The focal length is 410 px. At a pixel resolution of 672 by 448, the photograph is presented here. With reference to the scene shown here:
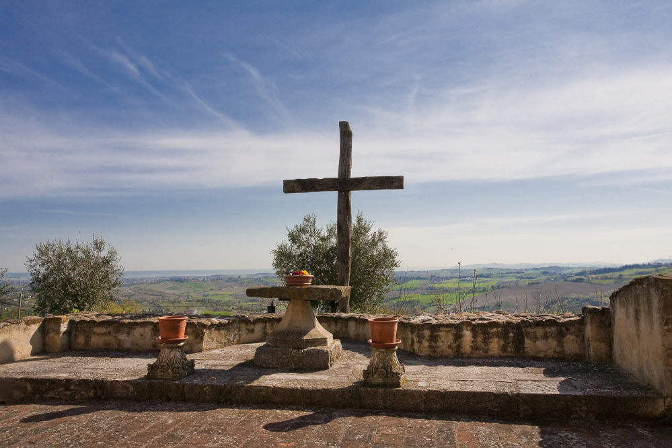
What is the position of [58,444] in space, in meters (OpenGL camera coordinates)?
(-2.78, -2.22, -4.12)

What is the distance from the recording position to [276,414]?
16.3ft

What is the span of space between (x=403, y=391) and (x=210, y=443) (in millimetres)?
2291

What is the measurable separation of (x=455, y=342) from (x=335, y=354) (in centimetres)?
205

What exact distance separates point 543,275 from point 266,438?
3239 inches

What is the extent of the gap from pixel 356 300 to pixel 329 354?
27.2 ft

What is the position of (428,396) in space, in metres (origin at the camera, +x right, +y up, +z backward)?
(1.11, -2.09, -4.96)

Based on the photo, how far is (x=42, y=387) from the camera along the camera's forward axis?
229 inches

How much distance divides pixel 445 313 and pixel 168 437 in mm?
7266

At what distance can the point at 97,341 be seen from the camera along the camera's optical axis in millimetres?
8070

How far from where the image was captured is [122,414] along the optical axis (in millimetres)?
5062

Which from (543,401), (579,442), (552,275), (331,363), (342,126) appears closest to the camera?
(579,442)

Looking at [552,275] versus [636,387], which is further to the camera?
[552,275]

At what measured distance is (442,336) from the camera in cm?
699

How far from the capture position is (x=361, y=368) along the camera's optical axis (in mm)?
6246

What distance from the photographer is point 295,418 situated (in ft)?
15.7

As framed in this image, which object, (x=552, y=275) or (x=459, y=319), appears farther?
(x=552, y=275)

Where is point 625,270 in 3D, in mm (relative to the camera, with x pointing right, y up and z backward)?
(33603, -5431, -47688)

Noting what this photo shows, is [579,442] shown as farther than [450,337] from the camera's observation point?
No

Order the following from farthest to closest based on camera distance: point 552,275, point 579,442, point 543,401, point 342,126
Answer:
point 552,275, point 342,126, point 543,401, point 579,442

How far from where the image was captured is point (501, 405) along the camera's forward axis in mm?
4766

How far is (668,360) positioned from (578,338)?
212cm

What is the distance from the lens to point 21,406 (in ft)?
18.0
